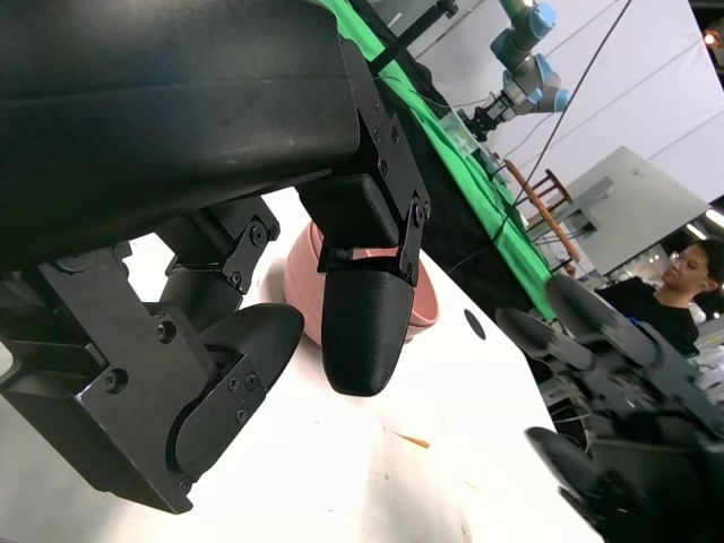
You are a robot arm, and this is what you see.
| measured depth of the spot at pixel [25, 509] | 15.0 centimeters |
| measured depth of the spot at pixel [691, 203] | 142.1 centimeters |
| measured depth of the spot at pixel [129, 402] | 7.7 centimeters |
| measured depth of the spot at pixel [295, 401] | 28.8 centimeters |
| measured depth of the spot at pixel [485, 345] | 72.1 centimeters |
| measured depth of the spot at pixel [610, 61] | 205.9 centimeters |
